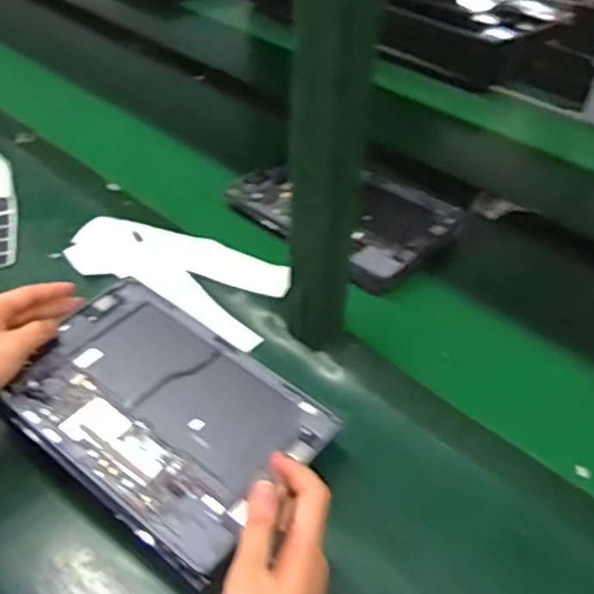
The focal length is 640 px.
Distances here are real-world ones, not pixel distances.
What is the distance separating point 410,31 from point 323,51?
2.360 feet

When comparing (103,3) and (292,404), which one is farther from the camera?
(103,3)

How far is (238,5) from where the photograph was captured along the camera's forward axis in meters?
1.493

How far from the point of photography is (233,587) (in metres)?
0.374

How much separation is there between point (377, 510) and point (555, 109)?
0.833 meters

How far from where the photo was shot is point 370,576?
1.510 ft

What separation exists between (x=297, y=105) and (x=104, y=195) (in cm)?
43.0

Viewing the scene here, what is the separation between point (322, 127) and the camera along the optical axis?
1.582 feet

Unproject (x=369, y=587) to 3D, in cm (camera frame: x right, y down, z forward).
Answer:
(5.2, 20.8, 45.4)

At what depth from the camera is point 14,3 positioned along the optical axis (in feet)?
4.697

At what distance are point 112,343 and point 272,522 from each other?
24.7cm

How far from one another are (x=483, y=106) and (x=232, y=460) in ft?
2.731

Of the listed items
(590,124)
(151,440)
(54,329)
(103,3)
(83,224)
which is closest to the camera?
(151,440)

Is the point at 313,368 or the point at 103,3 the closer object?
the point at 313,368

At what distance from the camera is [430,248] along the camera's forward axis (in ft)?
2.469

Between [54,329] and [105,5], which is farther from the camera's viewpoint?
[105,5]

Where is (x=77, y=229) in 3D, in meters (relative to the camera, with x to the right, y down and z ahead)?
(-0.262, -0.081, 0.771)

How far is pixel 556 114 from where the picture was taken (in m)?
1.072

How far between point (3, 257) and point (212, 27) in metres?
1.016

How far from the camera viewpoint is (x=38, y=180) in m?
0.844

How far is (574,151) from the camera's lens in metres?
0.991

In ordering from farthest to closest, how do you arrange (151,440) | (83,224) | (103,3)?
(103,3), (83,224), (151,440)

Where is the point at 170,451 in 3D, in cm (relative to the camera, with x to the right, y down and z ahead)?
(-9.8, 11.9, 49.3)
